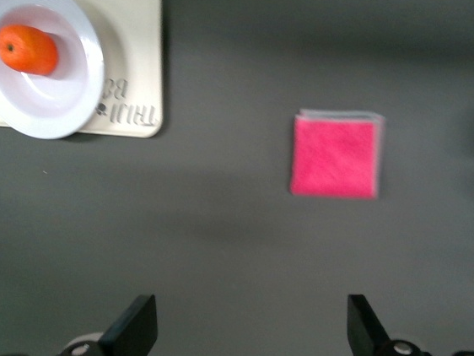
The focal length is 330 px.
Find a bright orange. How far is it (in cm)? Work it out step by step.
Location: (25, 48)
Endpoints: (24, 72), (30, 27)
Size in the image = sqrt((30 - 24)**2 + (72 - 27)**2) = 45 px
Physical size ~ 6.5 cm
Depth = focal length * physical size / size in the image = 330 * 6.5 / 45 = 47.7 cm
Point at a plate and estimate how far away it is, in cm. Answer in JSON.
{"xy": [48, 107], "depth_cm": 53.5}
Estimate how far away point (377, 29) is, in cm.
43.2
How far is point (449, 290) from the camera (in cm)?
49.6
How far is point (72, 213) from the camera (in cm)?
57.2
